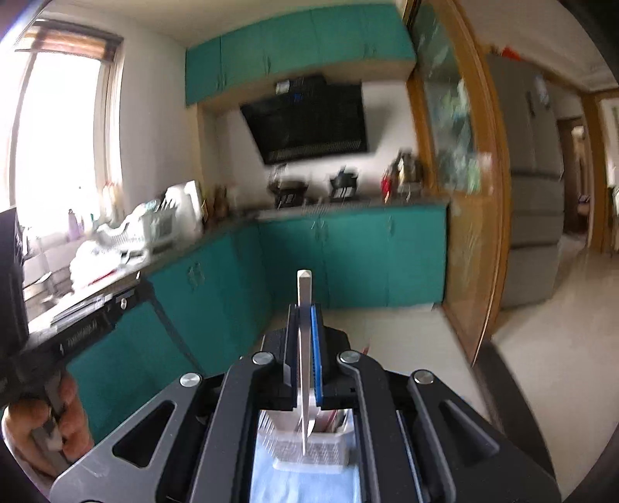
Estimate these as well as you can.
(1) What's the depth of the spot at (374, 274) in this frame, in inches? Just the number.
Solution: 60.5
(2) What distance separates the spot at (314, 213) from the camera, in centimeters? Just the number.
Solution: 149.6
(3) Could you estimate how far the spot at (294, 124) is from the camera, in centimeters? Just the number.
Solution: 160.7
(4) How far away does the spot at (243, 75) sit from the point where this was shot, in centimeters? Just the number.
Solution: 135.4
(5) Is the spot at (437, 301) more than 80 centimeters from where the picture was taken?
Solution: yes
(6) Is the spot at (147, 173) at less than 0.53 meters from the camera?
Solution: no
